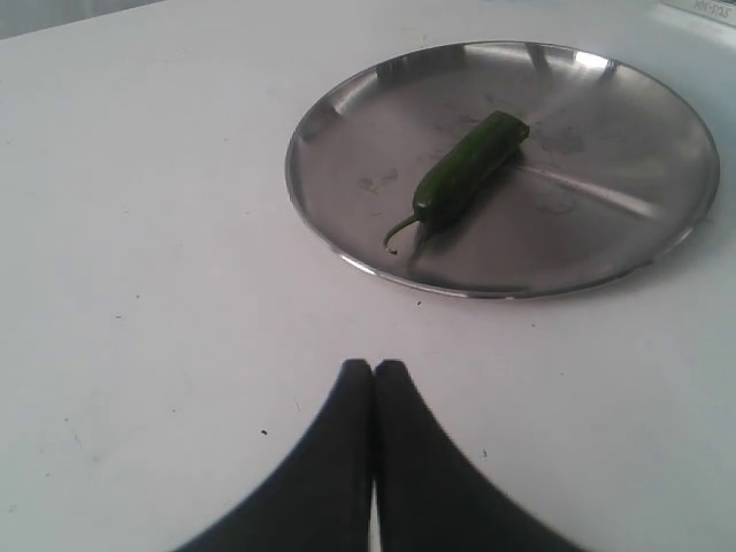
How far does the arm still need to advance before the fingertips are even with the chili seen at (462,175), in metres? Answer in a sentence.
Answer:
Along the gripper's pointing direction, the chili seen at (462,175) lies ahead of the fingertips by 0.228 metres.
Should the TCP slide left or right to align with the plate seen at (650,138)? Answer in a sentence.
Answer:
To grasp the plate seen at (650,138), the jaws have to slide right.
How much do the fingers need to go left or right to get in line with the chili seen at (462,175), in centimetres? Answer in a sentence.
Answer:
The side offset from the fingertips to the chili seen at (462,175) works out to 5.5 centimetres right.
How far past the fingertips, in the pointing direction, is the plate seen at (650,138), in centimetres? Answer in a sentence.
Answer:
The remaining forward travel before the fingers are even with the plate seen at (650,138) is 26.6 centimetres.
